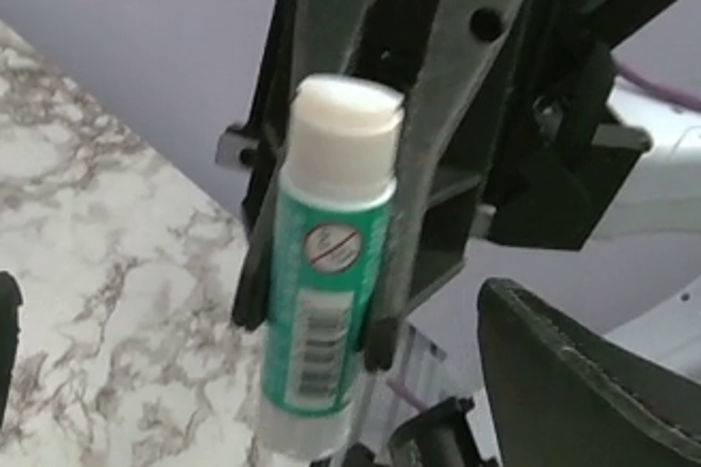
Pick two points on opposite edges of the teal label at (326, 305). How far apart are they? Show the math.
Physical size ≈ 1.7 cm
Opposite edges: (271, 299), (365, 310)
Size in the image = √((365 - 271)² + (310 - 299)²) = 95 px
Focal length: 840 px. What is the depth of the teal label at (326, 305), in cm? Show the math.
Depth = focal length · physical size / size in the image = 840 · 1.7 / 95 = 15.0 cm
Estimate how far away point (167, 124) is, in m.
0.84
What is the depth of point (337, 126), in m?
0.13
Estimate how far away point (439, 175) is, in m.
0.20
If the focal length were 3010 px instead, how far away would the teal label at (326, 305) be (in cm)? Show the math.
Depth = focal length · physical size / size in the image = 3010 · 1.7 / 95 = 53.9 cm
